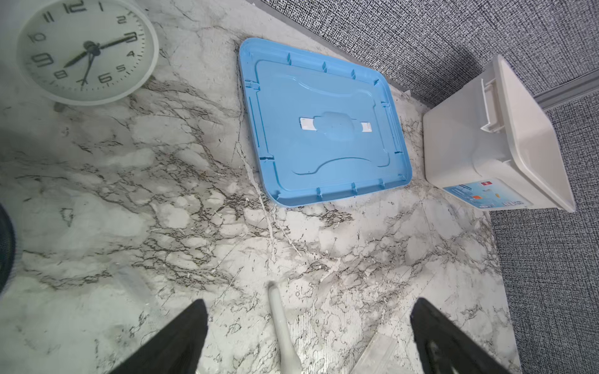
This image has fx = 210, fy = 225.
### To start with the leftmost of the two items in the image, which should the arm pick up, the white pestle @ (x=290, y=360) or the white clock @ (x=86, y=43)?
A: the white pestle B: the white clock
B

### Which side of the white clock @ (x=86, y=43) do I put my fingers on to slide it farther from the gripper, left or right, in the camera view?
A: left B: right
B

